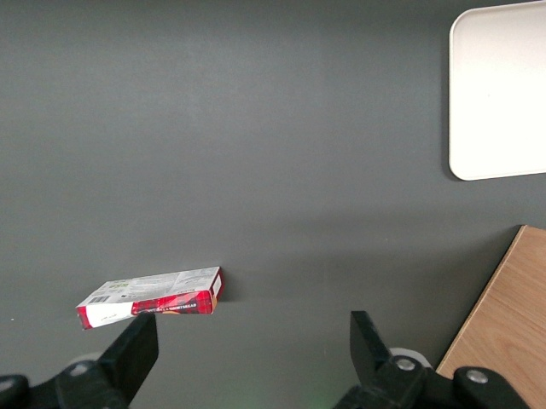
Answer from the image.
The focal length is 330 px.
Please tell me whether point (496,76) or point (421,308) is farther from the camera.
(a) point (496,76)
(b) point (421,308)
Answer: b
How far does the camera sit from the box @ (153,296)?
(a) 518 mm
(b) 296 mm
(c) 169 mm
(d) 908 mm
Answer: a
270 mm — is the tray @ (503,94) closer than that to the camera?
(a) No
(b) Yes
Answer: a
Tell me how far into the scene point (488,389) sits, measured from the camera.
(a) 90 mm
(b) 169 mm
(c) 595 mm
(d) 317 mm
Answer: a
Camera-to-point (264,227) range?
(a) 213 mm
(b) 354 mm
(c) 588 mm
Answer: c
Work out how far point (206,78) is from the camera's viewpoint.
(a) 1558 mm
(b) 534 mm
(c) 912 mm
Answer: b
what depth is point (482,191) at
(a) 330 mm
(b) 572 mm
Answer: b
